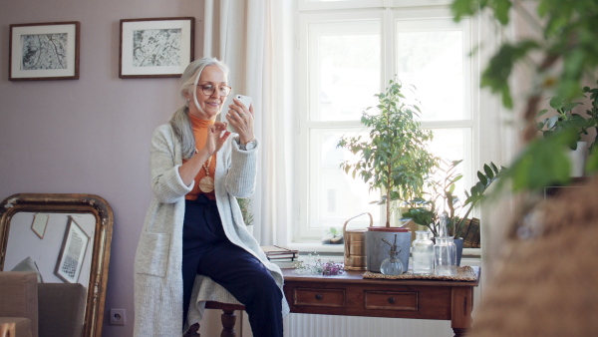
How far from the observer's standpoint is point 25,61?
11.8 feet

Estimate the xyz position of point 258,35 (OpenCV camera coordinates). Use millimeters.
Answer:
(-208, -685, 3207)

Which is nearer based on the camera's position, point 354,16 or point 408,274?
point 408,274

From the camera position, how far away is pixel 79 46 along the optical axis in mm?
3545

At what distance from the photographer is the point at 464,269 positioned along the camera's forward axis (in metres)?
2.57

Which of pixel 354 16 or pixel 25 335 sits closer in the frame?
pixel 25 335

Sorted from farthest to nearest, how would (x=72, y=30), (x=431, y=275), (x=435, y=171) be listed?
(x=72, y=30), (x=435, y=171), (x=431, y=275)

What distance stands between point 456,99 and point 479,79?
314cm

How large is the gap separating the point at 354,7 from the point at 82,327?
7.38 ft

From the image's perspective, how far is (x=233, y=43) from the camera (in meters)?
3.25

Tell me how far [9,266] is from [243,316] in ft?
4.46

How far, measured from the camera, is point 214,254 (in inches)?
90.3

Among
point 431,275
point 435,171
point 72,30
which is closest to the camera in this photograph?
point 431,275

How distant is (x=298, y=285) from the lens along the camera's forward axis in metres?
2.48

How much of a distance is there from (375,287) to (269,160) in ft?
3.34

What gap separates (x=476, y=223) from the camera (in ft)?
9.71

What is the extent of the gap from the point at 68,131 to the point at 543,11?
3.50m

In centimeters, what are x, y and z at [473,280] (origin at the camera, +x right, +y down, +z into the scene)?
(64, 41, 229)

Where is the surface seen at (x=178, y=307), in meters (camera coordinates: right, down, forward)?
(-0.42, 0.49, 2.20)

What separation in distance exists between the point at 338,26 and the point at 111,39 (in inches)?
50.8

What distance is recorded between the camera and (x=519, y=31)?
288cm

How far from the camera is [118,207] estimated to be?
11.3ft

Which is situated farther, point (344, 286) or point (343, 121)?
point (343, 121)
